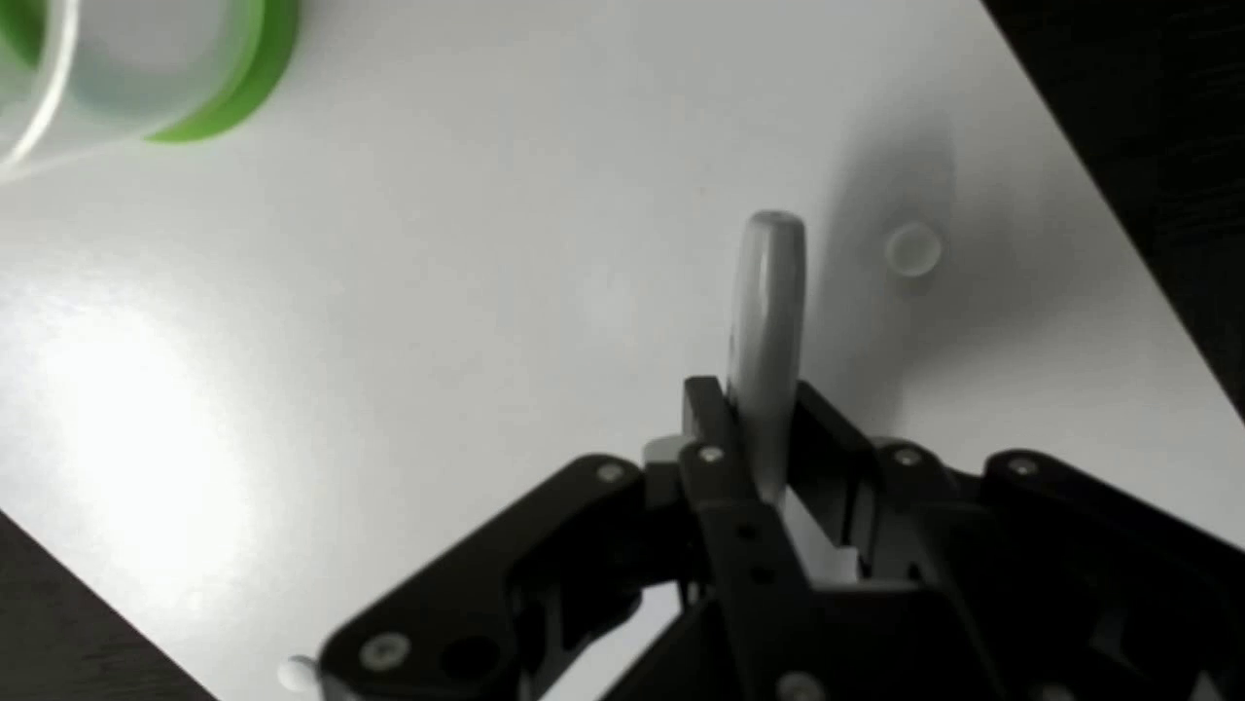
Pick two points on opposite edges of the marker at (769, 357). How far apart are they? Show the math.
Actual size ~ 1.4 cm
Edges: (729, 353), (798, 360)
Size in pixels = sqrt((798 - 729)**2 + (360 - 353)**2) = 69 px
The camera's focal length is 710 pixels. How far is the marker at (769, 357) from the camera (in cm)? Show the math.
Depth = focal length * actual size / size in pixels = 710 * 1.4 / 69 = 14.4 cm
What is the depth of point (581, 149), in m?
0.166
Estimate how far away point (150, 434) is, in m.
0.206
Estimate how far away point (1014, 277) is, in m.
0.165
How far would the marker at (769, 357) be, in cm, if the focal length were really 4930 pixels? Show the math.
Depth = focal length * actual size / size in pixels = 4930 * 1.4 / 69 = 100.0 cm
